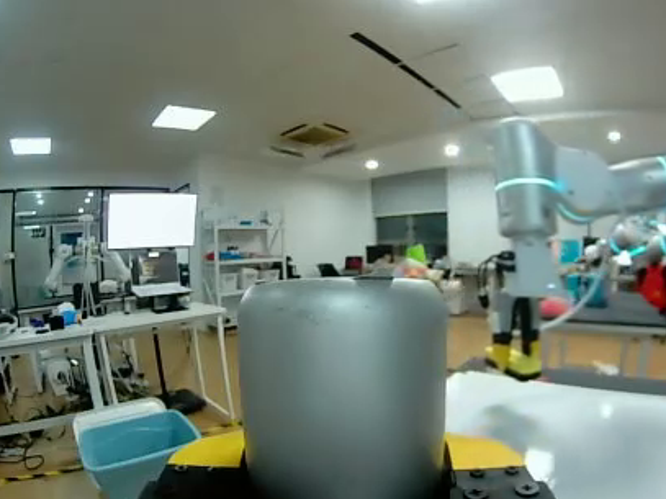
<question>Say the depth of the spot at pixel (x=185, y=90).
1) 169 cm 2) 284 cm 3) 100 cm</question>
<answer>2)</answer>
<question>Next: depth of the spot at pixel (x=355, y=112) minus depth of the spot at pixel (x=311, y=355).
1) 168 cm 2) 359 cm</question>
<answer>2)</answer>
<question>What distance is the spot at pixel (x=300, y=80) from the camera at?
1) 290 cm 2) 490 cm</question>
<answer>1)</answer>
<question>Where along the depth axis is the spot at pixel (x=293, y=476), counting from the camera?
1) 3 cm 2) 6 cm</question>
<answer>2)</answer>
<question>How far is the spot at pixel (x=449, y=259) from me, looking through this camera?
1) 1161 cm 2) 240 cm 3) 109 cm 4) 528 cm</question>
<answer>4)</answer>
<question>For this image, determine the depth of the spot at pixel (x=450, y=288).
1) 248 cm 2) 128 cm</question>
<answer>1)</answer>
<question>How far is the spot at pixel (x=311, y=355) away from the spot at pixel (x=300, y=80)?
1) 473 cm 2) 688 cm 3) 326 cm</question>
<answer>3)</answer>
<question>Tell me the distance between the spot at pixel (x=185, y=90) and the spot at pixel (x=355, y=112).
1) 103 cm 2) 183 cm</question>
<answer>2)</answer>
